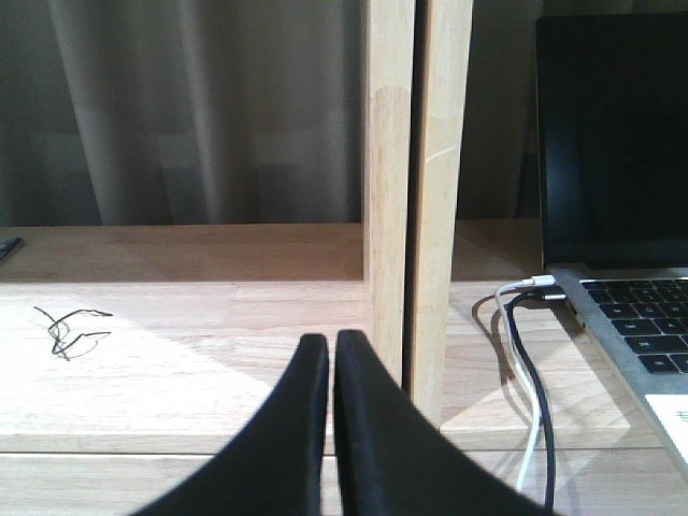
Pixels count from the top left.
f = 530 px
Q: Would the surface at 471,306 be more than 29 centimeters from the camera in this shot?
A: yes
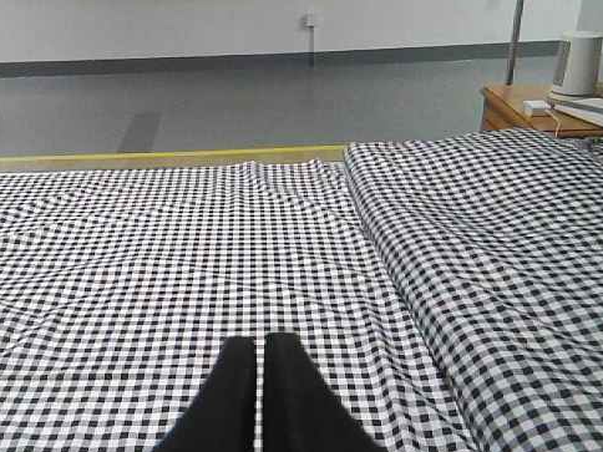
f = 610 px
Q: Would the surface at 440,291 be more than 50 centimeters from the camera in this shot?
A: yes
